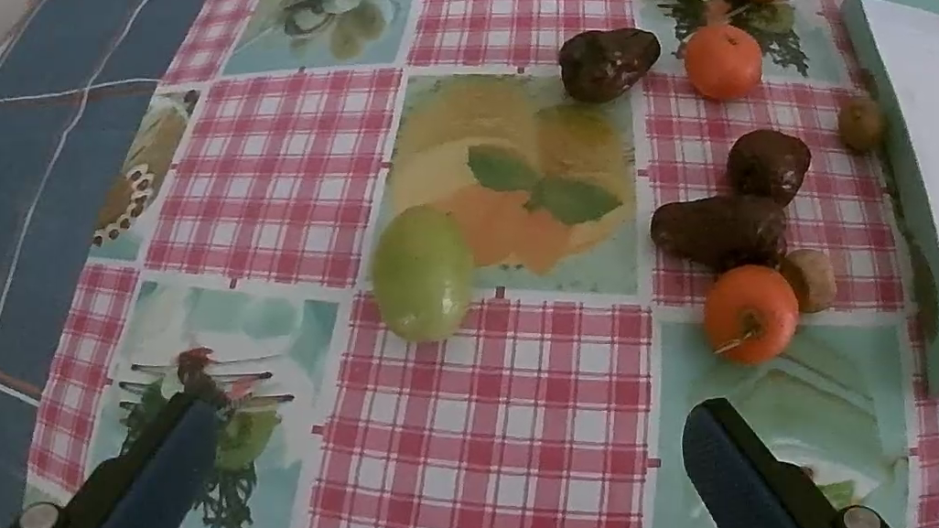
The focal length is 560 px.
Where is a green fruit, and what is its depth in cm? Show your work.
Pixel: (422, 269)
Edge pixels: (422, 206), (422, 340)
Size in pixels = 340 − 206 = 134 px
Physical size ≈ 5.1 cm
Distance = focal length × physical size / size in pixels = 560 × 5.1 / 134 = 21.3 cm
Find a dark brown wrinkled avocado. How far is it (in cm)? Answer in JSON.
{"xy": [767, 162], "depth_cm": 20.3}
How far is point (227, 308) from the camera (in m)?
0.247
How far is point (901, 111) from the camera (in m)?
0.194
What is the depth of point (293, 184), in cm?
27.2
